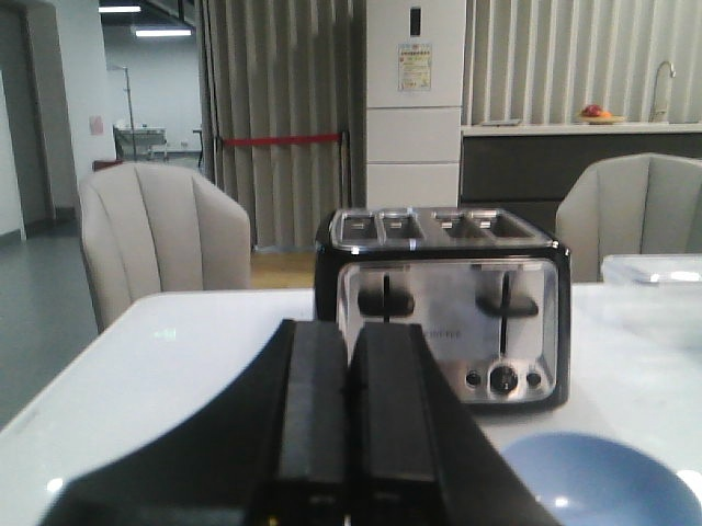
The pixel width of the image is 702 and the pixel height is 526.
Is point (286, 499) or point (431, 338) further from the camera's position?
point (431, 338)

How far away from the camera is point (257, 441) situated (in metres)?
0.073

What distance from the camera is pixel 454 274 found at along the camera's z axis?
0.514 m

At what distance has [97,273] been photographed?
4.271 ft

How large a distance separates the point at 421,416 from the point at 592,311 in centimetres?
83.7

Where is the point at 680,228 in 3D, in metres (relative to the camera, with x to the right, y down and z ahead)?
(0.968, -0.030, 1.598)

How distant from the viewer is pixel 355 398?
9.5cm

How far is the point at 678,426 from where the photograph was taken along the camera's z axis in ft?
1.730

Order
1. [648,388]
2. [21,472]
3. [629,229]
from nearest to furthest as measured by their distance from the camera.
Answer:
1. [21,472]
2. [648,388]
3. [629,229]

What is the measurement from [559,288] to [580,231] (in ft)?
4.128

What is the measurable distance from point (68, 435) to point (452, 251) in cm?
40.7

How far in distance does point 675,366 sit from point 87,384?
2.273 ft

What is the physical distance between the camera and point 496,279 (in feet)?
1.690

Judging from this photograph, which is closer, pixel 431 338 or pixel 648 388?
pixel 431 338

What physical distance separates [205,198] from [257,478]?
1.632 metres

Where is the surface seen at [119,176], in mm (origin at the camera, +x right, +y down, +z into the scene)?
(-635, -168, 1476)

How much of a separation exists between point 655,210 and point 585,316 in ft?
3.387

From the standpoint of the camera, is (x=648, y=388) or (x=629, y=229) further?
(x=629, y=229)

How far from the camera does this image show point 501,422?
54.3 cm

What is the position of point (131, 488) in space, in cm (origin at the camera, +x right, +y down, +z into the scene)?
(-2.5, 2.8, 6.1)

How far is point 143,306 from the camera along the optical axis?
0.878 m

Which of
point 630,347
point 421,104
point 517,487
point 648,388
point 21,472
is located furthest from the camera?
point 421,104

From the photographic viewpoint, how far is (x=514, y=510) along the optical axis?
0.066 meters
